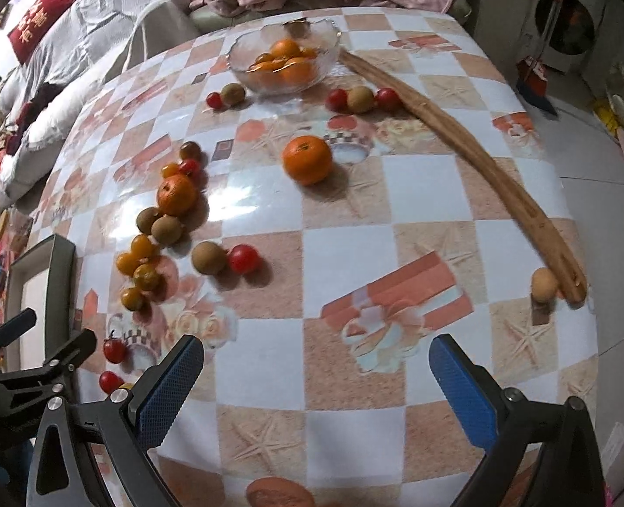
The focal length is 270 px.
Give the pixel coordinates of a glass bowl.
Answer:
(285,57)

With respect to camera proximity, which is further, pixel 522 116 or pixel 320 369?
pixel 522 116

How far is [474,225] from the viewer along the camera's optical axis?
17.7 cm

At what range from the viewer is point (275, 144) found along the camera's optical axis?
22.8cm

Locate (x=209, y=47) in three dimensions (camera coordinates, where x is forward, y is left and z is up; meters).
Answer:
(0.328, 0.172, 0.347)

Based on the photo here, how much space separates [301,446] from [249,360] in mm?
71

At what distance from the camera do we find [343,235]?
190 millimetres

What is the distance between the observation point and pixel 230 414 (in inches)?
6.30

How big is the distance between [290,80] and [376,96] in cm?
8.3

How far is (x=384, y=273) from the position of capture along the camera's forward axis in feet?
0.580

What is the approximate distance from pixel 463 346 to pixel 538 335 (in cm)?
7.0

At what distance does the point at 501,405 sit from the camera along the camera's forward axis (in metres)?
0.056

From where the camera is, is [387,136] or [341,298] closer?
[341,298]

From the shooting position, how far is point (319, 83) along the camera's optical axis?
0.821 feet

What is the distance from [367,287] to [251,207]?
0.110 m

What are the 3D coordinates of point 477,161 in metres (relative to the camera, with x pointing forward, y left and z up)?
(0.182, -0.136, 0.077)

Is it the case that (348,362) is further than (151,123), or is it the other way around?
(151,123)

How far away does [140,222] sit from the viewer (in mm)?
200
